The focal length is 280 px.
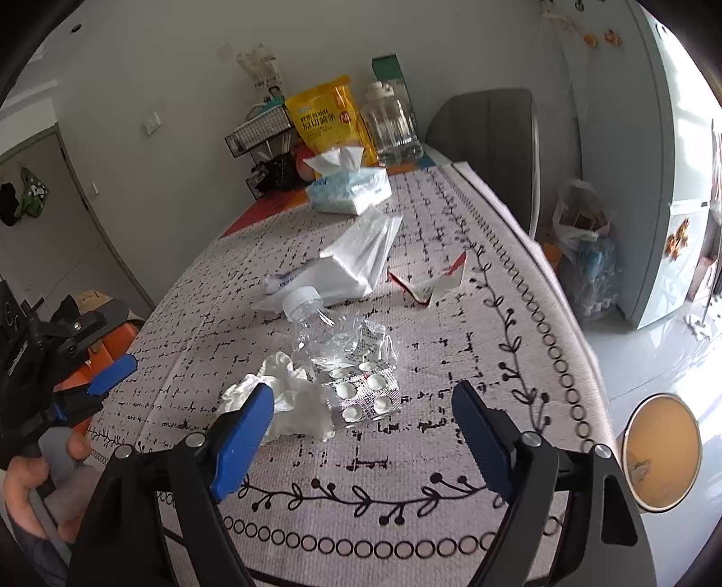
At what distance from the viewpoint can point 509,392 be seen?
14.8 cm

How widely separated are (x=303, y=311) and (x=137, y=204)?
1543 millimetres

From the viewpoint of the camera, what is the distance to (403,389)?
178mm

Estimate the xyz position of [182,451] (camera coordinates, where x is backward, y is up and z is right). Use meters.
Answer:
(-0.061, -0.041, -0.052)

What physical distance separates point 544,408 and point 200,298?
1.603ft

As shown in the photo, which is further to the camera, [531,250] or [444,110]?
[444,110]

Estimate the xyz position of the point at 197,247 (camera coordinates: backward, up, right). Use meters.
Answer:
(-1.212, 0.320, -0.831)

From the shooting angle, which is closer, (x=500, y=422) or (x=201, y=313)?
(x=500, y=422)

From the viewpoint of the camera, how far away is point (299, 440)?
172 millimetres

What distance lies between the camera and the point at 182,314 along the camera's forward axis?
40.3cm

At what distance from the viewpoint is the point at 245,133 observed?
30.59 inches

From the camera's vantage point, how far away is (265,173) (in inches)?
35.34

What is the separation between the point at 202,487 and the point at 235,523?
13.6 cm

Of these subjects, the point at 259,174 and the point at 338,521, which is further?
the point at 259,174

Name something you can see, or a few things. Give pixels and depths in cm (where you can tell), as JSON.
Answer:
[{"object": "empty pill blister pack", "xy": [366, 398], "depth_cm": 14.9}, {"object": "round bin", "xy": [661, 452]}, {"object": "white plastic bag", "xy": [352, 267], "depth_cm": 23.1}, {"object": "grey chair", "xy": [488, 140], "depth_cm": 70.3}, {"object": "fridge", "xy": [632, 158]}, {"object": "crushed clear plastic bottle", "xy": [330, 334]}]

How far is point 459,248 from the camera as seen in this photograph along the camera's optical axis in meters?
0.276

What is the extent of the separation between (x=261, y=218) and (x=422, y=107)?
28.15 inches

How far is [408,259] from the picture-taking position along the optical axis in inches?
11.42
